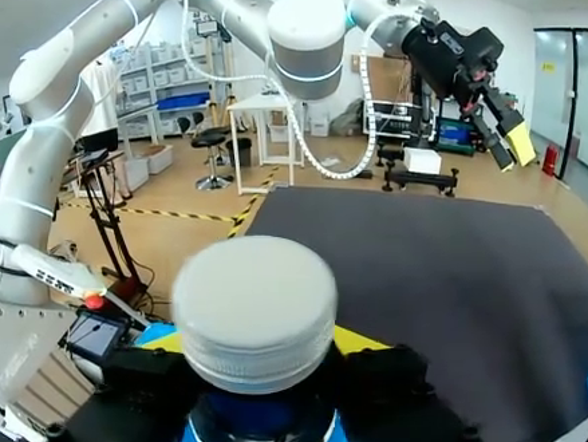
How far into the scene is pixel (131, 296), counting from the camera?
1.21 metres
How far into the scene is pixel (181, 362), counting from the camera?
0.08 metres
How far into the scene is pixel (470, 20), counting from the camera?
2.78 metres
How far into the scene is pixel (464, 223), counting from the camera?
0.46 metres
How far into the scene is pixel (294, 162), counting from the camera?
2.83 metres
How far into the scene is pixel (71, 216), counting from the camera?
2.09 metres
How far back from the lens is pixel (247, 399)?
0.07 metres
